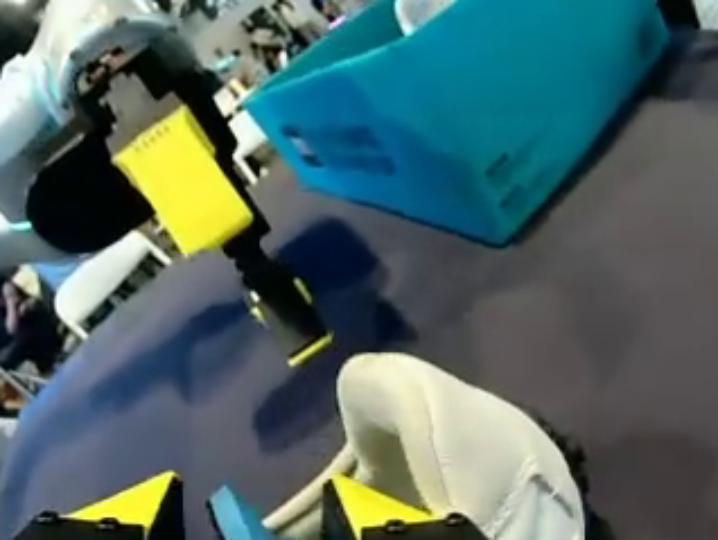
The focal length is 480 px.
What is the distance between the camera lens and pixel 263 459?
0.893ft

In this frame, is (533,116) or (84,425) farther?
(84,425)

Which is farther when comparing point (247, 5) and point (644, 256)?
point (247, 5)

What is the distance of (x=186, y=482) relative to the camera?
0.962 feet

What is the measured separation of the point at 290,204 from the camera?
60.0cm

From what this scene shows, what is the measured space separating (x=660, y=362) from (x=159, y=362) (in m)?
0.467

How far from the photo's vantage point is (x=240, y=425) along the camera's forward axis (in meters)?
0.311

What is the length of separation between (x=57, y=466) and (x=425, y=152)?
507mm

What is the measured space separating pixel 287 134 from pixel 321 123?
4.54 inches

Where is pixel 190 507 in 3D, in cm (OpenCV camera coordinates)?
(-10.5, 15.7, 27.0)

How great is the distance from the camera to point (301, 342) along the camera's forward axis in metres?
0.202

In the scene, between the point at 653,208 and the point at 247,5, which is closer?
the point at 653,208

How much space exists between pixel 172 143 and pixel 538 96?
23.9cm

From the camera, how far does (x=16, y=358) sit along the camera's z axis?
9.477 ft

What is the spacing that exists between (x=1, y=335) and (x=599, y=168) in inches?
152.74

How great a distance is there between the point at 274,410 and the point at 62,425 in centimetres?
41.5

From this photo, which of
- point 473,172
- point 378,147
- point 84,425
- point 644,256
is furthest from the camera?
point 84,425

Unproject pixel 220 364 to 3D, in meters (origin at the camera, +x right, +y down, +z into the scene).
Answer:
(-0.120, 0.083, 0.396)

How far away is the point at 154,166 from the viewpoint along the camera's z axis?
12.2 cm

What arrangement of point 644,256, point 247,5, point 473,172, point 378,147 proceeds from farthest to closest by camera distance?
point 247,5, point 378,147, point 473,172, point 644,256

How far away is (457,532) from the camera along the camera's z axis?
81mm

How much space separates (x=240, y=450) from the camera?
290mm

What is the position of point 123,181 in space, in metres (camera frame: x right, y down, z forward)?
(-0.115, -0.046, 0.213)
